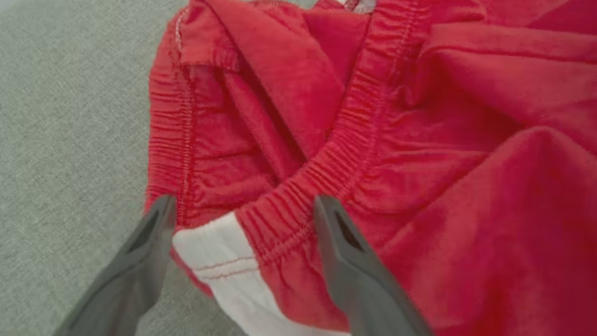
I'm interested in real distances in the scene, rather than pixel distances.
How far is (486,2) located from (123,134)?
0.532 feet

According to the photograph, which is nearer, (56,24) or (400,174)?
(400,174)

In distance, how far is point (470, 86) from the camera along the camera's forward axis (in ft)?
0.43

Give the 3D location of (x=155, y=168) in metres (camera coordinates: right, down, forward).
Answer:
(-0.050, 0.000, 0.116)

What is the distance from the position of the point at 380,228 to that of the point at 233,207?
0.05 meters

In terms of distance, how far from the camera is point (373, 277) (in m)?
0.08

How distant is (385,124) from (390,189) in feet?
0.09

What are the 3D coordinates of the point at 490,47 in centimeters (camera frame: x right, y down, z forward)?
(6.7, -4.3, 13.4)

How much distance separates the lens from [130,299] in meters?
0.07

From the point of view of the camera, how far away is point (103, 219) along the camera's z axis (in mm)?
123

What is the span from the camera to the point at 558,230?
0.381 feet

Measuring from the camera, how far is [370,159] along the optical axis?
0.415ft

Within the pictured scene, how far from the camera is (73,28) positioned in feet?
0.57

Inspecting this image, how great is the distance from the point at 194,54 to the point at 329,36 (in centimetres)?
5.4

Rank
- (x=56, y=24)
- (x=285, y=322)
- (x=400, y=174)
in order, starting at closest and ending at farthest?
(x=285, y=322) < (x=400, y=174) < (x=56, y=24)

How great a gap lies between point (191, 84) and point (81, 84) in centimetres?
7.7

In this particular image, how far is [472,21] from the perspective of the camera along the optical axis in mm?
144

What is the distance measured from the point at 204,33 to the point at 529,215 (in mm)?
119

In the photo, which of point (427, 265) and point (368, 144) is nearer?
point (427, 265)

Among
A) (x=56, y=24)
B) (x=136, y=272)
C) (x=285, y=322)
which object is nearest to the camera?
(x=136, y=272)

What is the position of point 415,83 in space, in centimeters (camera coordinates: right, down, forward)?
(4.2, -3.1, 13.7)

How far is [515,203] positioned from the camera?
119 mm

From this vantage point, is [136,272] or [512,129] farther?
[512,129]
